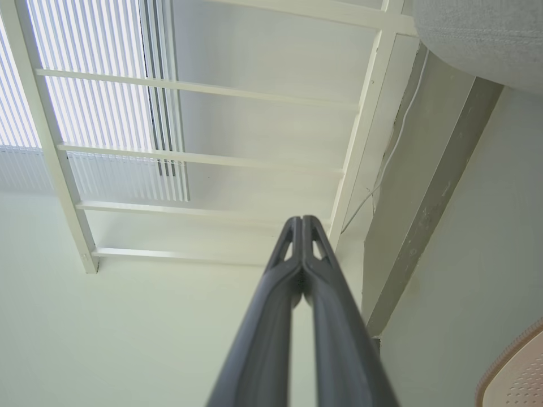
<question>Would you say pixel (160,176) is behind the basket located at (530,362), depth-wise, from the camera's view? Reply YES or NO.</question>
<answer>YES</answer>
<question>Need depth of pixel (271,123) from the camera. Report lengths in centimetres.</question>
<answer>92.7 cm</answer>
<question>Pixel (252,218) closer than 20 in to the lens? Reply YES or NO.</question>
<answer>NO</answer>
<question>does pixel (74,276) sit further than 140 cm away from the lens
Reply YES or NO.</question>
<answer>NO</answer>
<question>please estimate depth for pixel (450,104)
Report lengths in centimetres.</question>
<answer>57.9 cm</answer>
